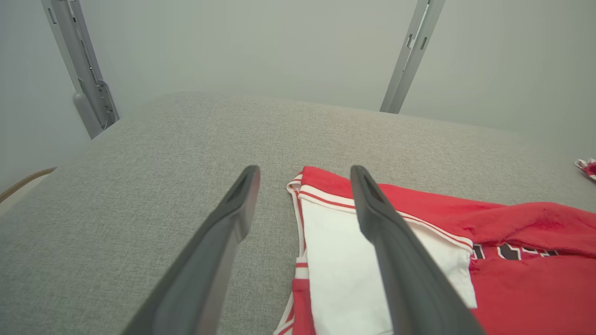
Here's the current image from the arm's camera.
Depth of point (445, 44) from the viewer?
A. 6 inches B. 57 inches C. 27 inches D. 12 inches
-> C.
I need to know: is point (268, 172) over 8 inches from the camera?
A. No B. Yes
-> B.
depth of point (252, 302)
A. 7 inches B. 13 inches C. 4 inches
-> A.
